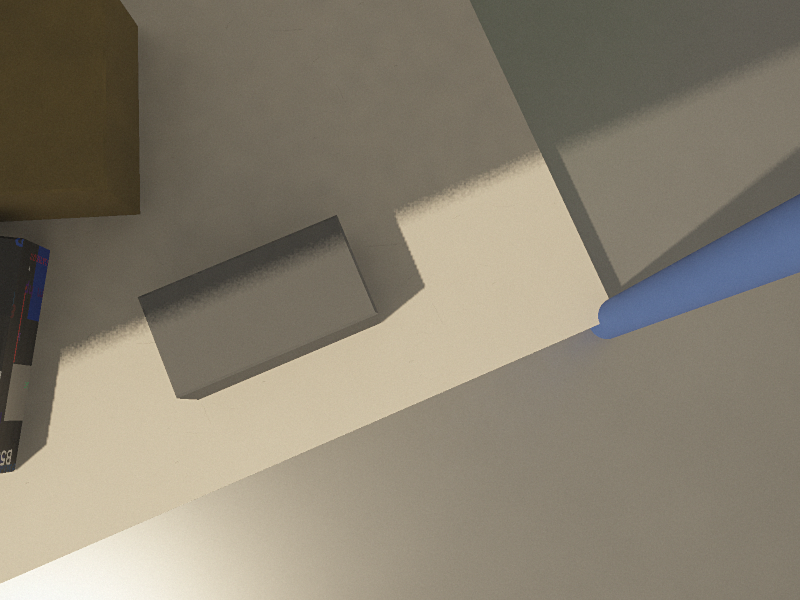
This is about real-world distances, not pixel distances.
distance from point [42, 301] to point [332, 303]: 11 centimeters
measured depth of the box at [259, 310]: 26 centimeters
point [42, 301] depth: 29 centimeters
point [513, 296] z-depth: 29 centimeters
